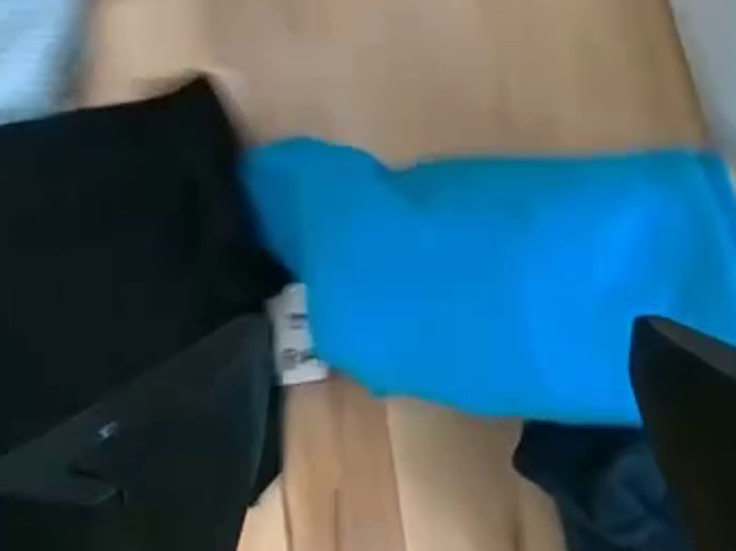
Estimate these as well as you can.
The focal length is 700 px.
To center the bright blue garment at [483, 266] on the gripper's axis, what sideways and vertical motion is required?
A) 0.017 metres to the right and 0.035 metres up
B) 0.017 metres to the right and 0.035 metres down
B) 0.017 metres to the right and 0.035 metres down
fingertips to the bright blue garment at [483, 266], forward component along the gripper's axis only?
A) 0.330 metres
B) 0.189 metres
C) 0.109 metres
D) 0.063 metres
C) 0.109 metres
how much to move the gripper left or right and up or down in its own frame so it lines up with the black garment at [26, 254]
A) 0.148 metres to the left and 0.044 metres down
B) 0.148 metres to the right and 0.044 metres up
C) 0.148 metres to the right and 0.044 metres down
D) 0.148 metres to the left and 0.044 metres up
A) 0.148 metres to the left and 0.044 metres down
